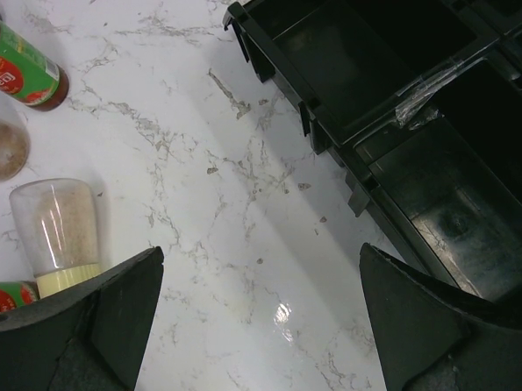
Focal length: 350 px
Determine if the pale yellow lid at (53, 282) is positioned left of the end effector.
yes
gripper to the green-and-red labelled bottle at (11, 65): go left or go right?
For the green-and-red labelled bottle at (11, 65), it's left.
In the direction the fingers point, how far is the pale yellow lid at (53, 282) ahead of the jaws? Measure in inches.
2.0 in along the approach axis.
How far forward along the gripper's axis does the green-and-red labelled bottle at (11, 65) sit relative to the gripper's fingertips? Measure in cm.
Roughly 20.8 cm.
